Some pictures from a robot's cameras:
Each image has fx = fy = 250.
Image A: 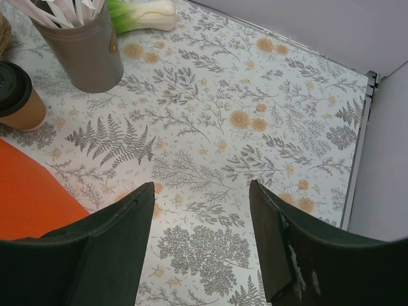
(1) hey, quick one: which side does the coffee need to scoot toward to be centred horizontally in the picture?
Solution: Right
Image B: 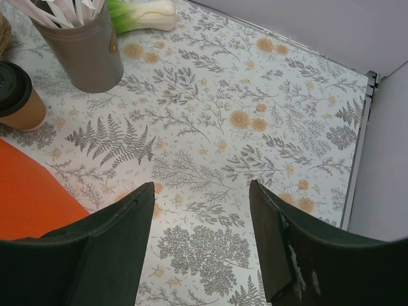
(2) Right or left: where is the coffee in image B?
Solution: Left
